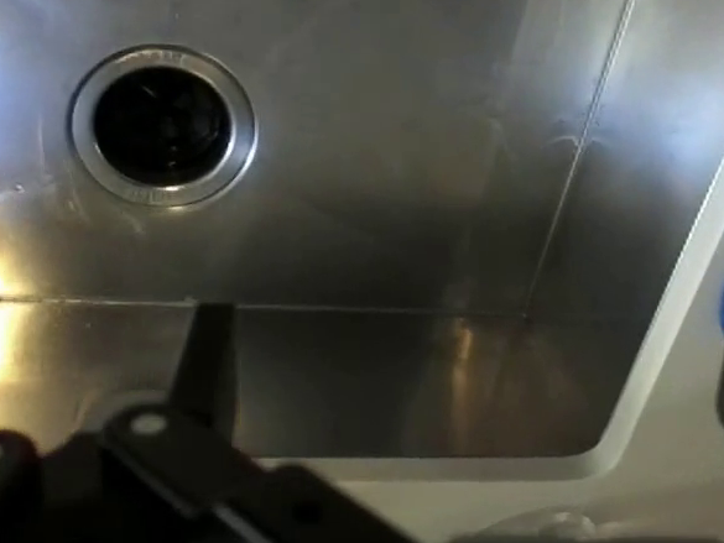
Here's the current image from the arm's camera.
> need distance pixel 204,177 to pixel 213,110
In mm, please. Roughly is fine.
48
> 200 mm: is pixel 53,191 farther than that from the camera?
Yes
> Tell me how far it is between pixel 661,360 and pixel 63,269. In mm, please. Roughly is fine.
396
> How far away from the viewer does pixel 661,360 sit (mm)? Roughly is fine.
526
> Please report the distance between the lens and pixel 63,269. In mm, please. Roughly is fine.
629
> Say which is more distant from the camera: pixel 213,110 or pixel 718,71.
pixel 213,110
> How much distance separates the camera from pixel 204,177 (mm)? Roughly is fine.
606
